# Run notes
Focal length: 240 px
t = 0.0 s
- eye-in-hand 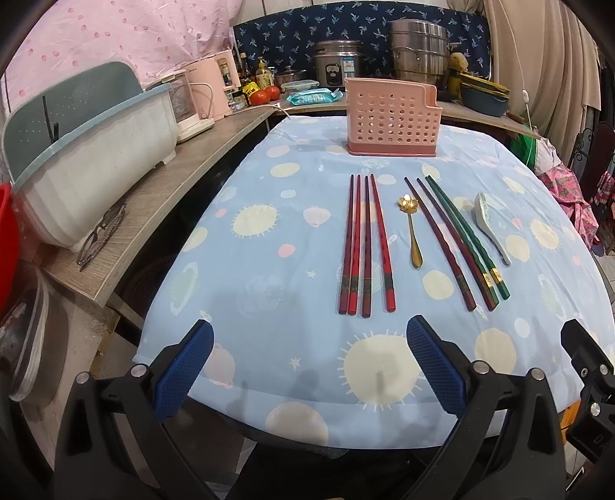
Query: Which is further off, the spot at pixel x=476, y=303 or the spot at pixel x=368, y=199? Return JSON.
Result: {"result": "spot at pixel x=368, y=199"}
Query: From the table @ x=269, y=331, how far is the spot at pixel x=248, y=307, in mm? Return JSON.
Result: {"result_mm": 36}
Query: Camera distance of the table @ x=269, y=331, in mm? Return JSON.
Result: {"result_mm": 202}
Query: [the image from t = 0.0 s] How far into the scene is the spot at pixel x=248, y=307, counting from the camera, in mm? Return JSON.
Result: {"result_mm": 223}
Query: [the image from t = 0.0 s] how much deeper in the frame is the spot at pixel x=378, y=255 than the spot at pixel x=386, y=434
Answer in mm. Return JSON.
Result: {"result_mm": 119}
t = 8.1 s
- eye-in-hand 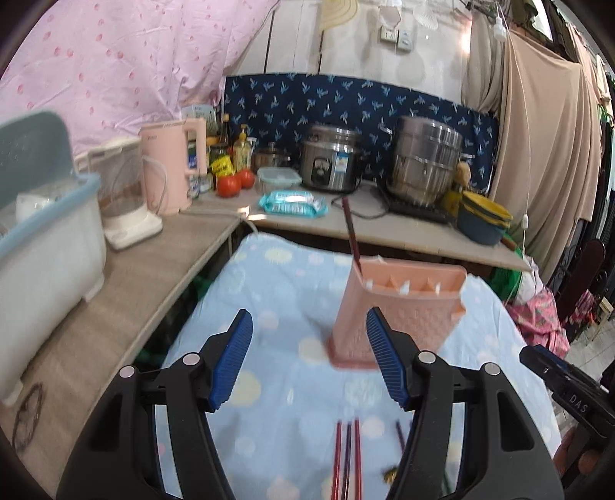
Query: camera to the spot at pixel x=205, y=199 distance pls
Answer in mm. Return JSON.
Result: {"result_mm": 738}
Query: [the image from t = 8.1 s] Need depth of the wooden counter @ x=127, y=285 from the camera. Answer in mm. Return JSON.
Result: {"result_mm": 310}
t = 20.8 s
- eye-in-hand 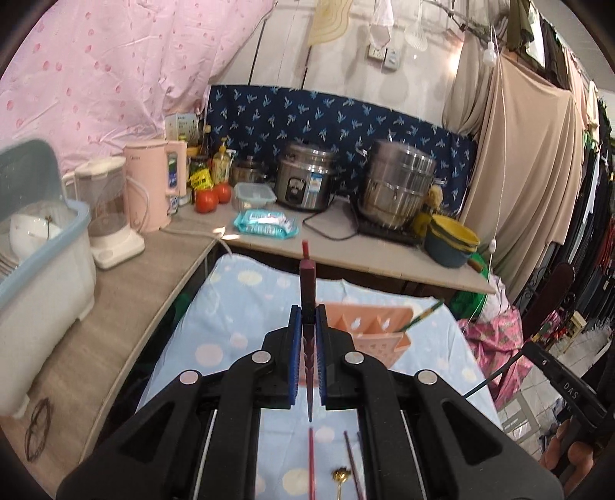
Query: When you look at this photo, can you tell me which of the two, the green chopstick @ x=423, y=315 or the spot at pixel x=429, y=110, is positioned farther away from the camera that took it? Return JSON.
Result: {"result": "spot at pixel x=429, y=110"}
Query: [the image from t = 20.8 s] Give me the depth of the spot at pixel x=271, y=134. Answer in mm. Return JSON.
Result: {"result_mm": 1079}
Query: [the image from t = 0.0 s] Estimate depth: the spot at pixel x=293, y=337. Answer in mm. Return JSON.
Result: {"result_mm": 196}
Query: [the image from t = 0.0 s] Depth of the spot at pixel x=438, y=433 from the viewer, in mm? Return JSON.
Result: {"result_mm": 119}
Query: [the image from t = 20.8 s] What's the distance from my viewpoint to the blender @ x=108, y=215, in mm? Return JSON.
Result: {"result_mm": 383}
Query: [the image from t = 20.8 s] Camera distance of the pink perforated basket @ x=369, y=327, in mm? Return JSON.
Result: {"result_mm": 379}
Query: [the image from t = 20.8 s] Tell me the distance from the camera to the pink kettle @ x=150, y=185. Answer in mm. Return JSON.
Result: {"result_mm": 498}
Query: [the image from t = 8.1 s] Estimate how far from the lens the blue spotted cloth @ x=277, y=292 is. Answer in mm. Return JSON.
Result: {"result_mm": 416}
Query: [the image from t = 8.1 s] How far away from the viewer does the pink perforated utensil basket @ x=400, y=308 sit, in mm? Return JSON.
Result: {"result_mm": 244}
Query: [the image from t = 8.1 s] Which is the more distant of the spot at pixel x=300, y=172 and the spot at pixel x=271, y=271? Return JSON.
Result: {"result": "spot at pixel x=300, y=172"}
